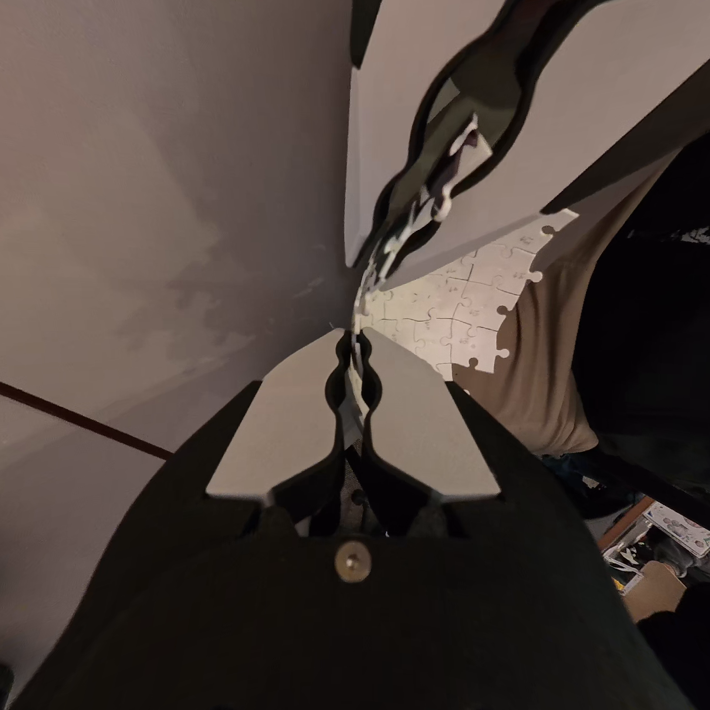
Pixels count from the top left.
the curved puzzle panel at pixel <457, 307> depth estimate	176 millimetres
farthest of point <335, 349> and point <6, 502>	Point <6, 502>
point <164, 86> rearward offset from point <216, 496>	35 millimetres
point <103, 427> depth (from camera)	152 millimetres
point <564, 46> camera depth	62 millimetres
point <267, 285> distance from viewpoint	143 millimetres
